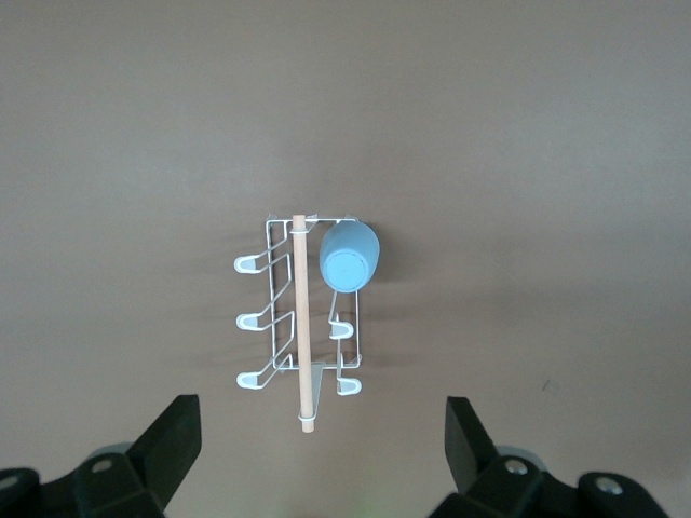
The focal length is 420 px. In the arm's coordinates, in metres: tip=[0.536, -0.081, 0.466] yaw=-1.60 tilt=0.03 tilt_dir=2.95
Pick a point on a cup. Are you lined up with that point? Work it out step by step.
Cup: pixel (350, 257)
Spot straight below the gripper: (341, 287)
Offset right in the picture ≈ 0.011 m
Offset up in the picture ≈ 0.034 m
Picture right, in the arm's axes = (cos(yaw), sin(yaw)) = (cos(-1.60), sin(-1.60)) = (-0.029, -1.000)
Picture up, in the arm's axes = (-sin(yaw), cos(yaw)) = (1.000, -0.029)
Move = offset right × picture right + offset up × picture up = 0.011 × (-0.029, -1.000) + 0.034 × (1.000, -0.029) = (0.034, -0.012) m
Target = tip + move = (0.536, -0.081) + (0.034, -0.012) = (0.570, -0.093) m
Length of the move = √(0.034² + (-0.012)²) = 0.036 m
Lined up (within 0.02 m)? 0.036 ≥ 0.02, so no
